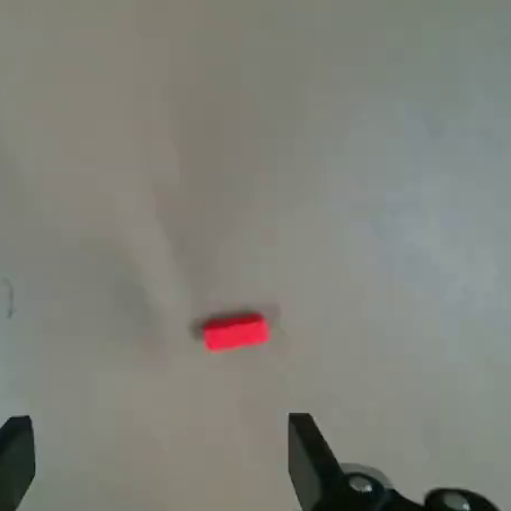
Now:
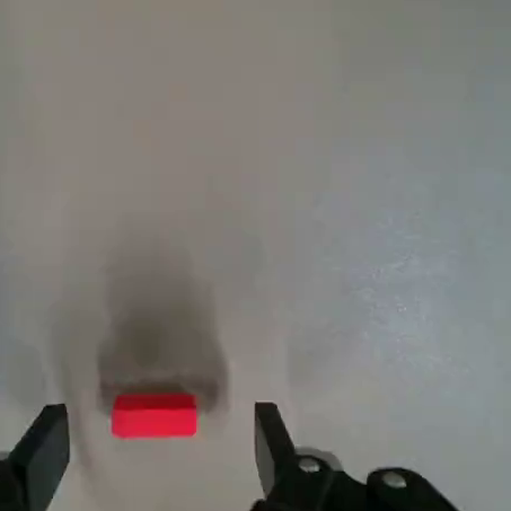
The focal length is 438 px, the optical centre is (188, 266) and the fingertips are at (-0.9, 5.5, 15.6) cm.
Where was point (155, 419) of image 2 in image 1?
[237, 333]
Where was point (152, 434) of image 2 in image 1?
[236, 344]
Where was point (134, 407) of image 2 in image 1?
[218, 327]
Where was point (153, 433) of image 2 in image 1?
[237, 344]
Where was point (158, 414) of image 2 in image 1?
[238, 329]
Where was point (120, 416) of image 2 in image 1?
[209, 335]
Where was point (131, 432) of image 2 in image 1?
[219, 345]
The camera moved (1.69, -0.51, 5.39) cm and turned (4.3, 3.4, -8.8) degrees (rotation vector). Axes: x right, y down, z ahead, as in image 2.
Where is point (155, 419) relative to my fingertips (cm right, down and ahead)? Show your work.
Match in image 1: (237, 333)
Lens distortion: small
With the camera's turn undone = (237, 333) rotated by (-4.3, -3.4, 8.8) degrees = (198, 371)
Disparity in y = 371 − 419 = -48 px
Pixels from centre = 371 − 266 = 105 px
Depth = (focal length × move down − pixels from centre × move ahead) ÷ disparity = (438 × (-0.51) − 105 × 5.39) ÷ (-48) = (-223.38 − 565.95) ÷ (-48) = -789.33 ÷ (-48) = 16.4 cm
Right of the camera = (x − centre x) × depth ÷ focal length = (155 − 188) × 16.4 ÷ 438 = -1.2 cm
Down from the camera = (y − centre y) × depth ÷ focal length = (419 − 266) × 16.4 ÷ 438 = 5.7 cm
From the fingertips = (right, down, depth) − fingertips = (-1.2, 5.7, 16.4) − (-0.9, 5.5, 15.6) = (-0.3, 0.2, 0.8) cm
Would closing now pinch that exact spot? maybe
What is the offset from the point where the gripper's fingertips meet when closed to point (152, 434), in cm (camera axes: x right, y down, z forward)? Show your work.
Match in image 1: (236, 344)
Lens distortion: small
With the camera's turn undone = (236, 344) rotated by (-4.3, -3.4, 8.8) degrees = (195, 382)
Disparity in y = 382 − 434 = -52 px
Pixels from centre = 382 − 266 = 116 px
Depth = (focal length × move down − pixels from centre × move ahead) ÷ disparity = (438 × (-0.51) − 116 × 5.39) ÷ (-52) = (-223.38 − 625.24) ÷ (-52) = -848.62 ÷ (-52) = 16.3 cm
Right of the camera = (x − centre x) × depth ÷ focal length = (152 − 188) × 16.3 ÷ 438 = -1.3 cm
Down from the camera = (y − centre y) × depth ÷ focal length = (434 − 266) × 16.3 ÷ 438 = 6.3 cm
From the fingertips = (right, down, depth) − fingertips = (-1.3, 6.3, 16.3) − (-0.9, 5.5, 15.6) = (-0.4, 0.8, 0.7) cm
Would closing now pinch that exact spot? maybe
